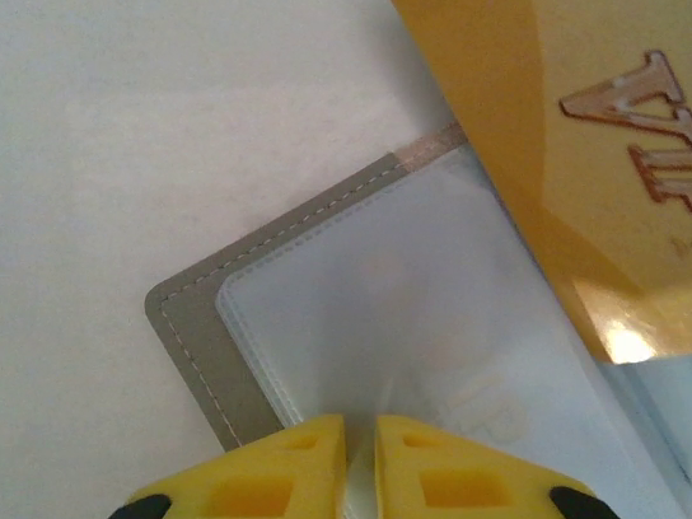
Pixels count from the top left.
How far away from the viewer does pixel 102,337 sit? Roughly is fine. 10 centimeters
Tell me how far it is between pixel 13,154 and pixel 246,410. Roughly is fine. 7 centimeters
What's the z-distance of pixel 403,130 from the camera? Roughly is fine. 10 centimeters
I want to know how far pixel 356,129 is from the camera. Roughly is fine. 10 centimeters
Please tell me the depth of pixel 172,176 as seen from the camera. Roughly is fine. 10 centimeters
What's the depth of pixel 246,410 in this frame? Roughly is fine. 10 centimeters
